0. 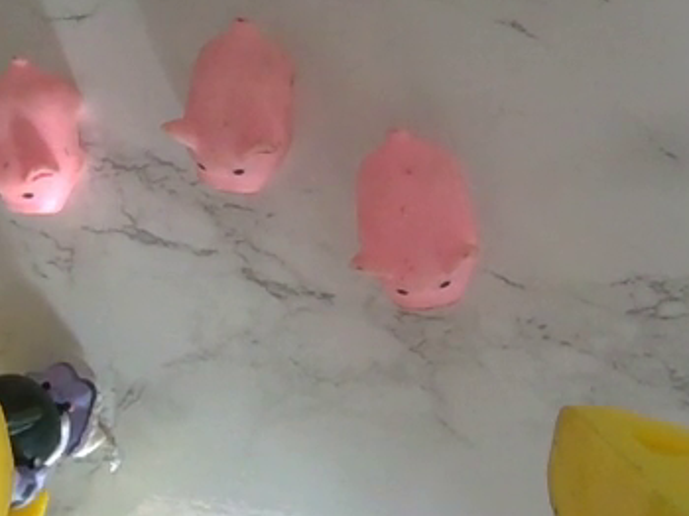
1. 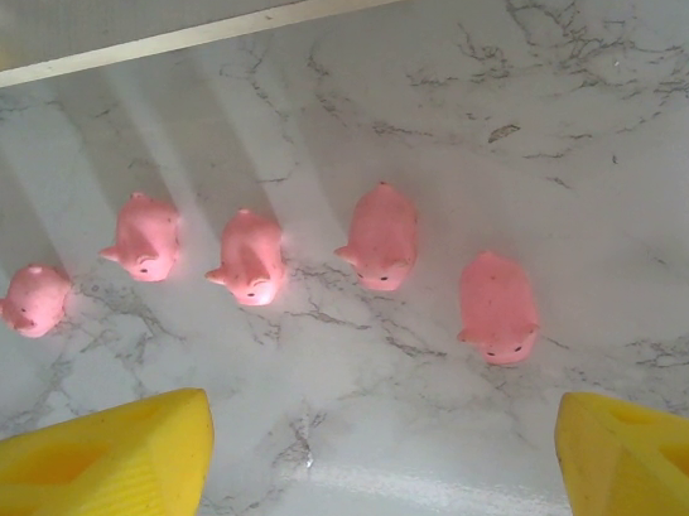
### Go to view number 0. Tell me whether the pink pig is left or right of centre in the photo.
left

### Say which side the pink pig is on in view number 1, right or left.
right

